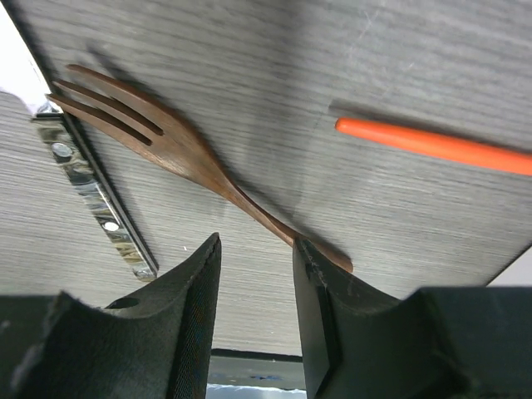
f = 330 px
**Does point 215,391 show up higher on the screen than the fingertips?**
No.

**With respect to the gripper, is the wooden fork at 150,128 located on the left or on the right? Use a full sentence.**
To grasp the wooden fork at 150,128, the jaws have to slide left.

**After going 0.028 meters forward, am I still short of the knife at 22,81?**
No

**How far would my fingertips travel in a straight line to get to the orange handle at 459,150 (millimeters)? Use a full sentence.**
The orange handle at 459,150 sits 88 millimeters from the gripper's fingertips.

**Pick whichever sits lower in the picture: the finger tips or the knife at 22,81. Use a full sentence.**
In the picture, the finger tips appear lower than the knife at 22,81.

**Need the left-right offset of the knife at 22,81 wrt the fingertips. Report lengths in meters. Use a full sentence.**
For the fingers to line up with the knife at 22,81, the hand should shift 0.07 meters to the left.

